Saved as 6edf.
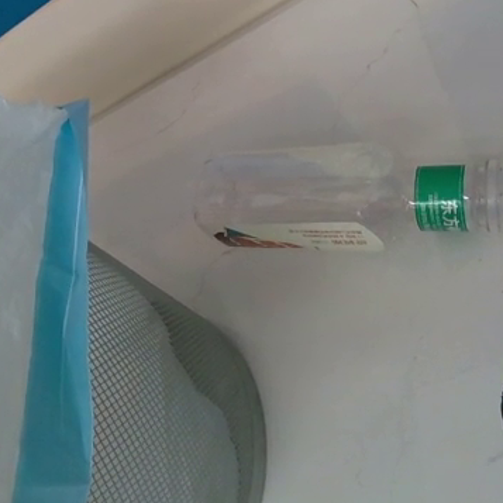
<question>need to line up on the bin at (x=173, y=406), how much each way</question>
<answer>1.2 inches to the left and 6.2 inches down</answer>
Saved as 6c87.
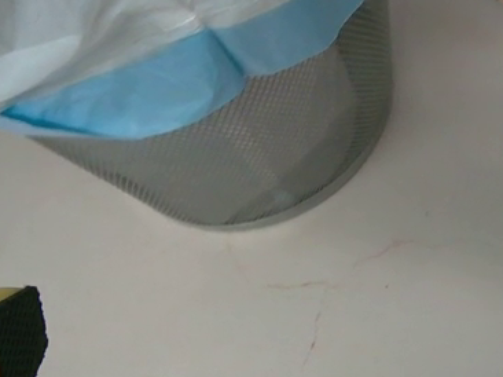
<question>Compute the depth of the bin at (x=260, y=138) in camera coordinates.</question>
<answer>roughly 9.7 inches</answer>
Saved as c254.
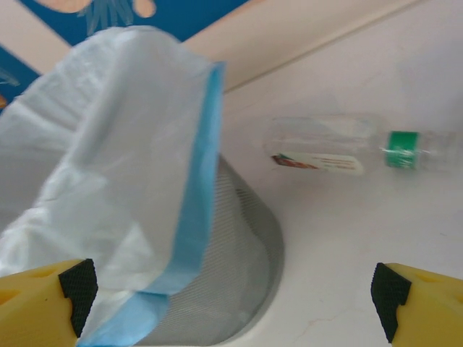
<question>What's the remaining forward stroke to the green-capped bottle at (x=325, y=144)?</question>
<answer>roughly 9.8 inches</answer>
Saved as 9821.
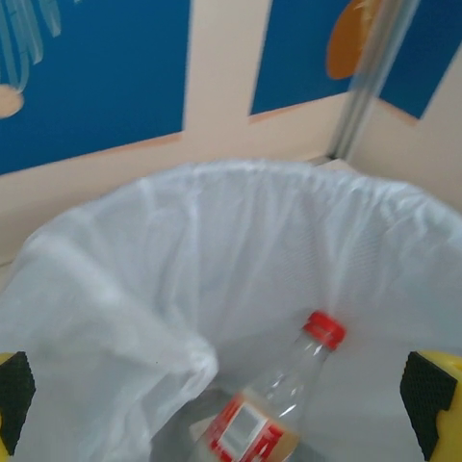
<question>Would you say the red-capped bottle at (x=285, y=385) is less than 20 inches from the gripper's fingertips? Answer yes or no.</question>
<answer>yes</answer>
